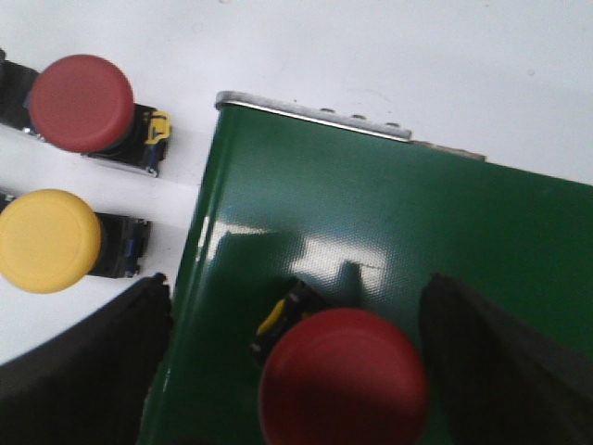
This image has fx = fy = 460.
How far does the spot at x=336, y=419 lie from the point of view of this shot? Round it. Around 11 centimetres.
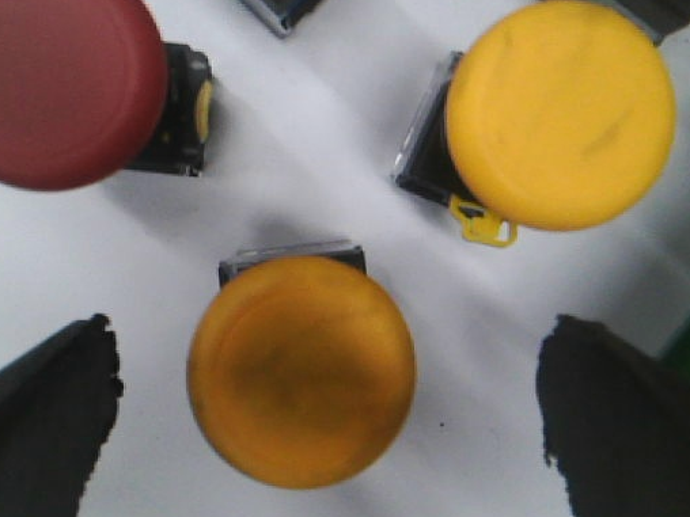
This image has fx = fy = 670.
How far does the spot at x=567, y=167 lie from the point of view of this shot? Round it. Around 11 centimetres.
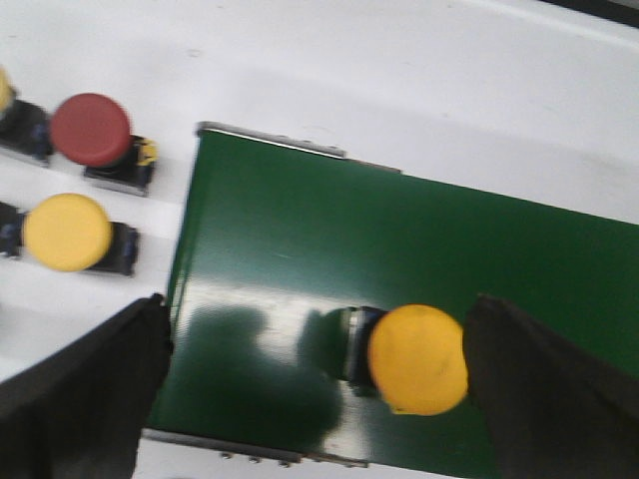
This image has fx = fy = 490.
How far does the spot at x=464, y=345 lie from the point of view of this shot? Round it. Around 12 centimetres.
